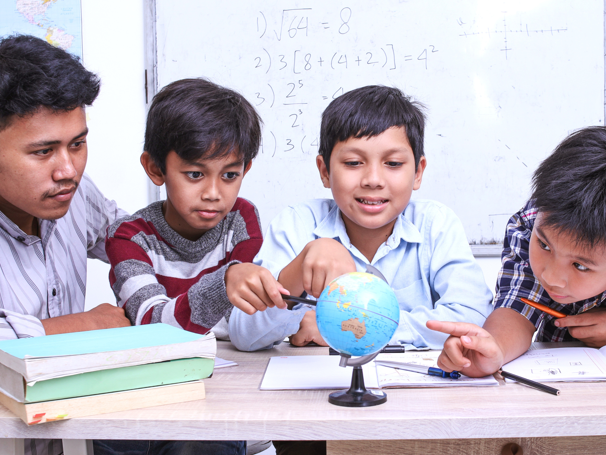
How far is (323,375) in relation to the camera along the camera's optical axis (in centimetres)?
103

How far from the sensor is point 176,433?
0.82 meters

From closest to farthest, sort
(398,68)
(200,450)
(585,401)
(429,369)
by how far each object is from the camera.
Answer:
(585,401) < (429,369) < (200,450) < (398,68)

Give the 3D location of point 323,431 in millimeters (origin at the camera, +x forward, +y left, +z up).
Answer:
(805, -31, -297)

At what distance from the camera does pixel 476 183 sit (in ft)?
9.16

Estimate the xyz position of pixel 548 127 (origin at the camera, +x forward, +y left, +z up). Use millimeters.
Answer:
(2756, -1237, 502)

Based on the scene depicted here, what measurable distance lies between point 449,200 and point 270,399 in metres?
2.11

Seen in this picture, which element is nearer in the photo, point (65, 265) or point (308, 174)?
point (65, 265)

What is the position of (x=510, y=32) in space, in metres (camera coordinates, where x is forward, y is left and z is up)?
(2.72, -1.03, 0.97)

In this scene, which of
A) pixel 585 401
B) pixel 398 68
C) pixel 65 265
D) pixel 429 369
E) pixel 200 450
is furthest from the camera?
pixel 398 68

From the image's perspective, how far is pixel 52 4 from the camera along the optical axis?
9.37ft

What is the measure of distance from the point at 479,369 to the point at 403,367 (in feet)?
0.48

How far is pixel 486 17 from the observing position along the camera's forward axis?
2718mm

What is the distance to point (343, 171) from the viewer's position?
1.49m

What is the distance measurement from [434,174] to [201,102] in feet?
5.05

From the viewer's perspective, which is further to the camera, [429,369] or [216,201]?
[216,201]

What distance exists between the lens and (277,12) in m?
2.77

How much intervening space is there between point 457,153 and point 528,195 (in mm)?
409

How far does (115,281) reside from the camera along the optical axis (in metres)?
1.48

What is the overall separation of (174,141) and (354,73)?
4.88 feet

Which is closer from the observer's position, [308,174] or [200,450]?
[200,450]

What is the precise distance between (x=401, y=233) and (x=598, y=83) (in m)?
1.84

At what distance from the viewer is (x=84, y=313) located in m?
1.28
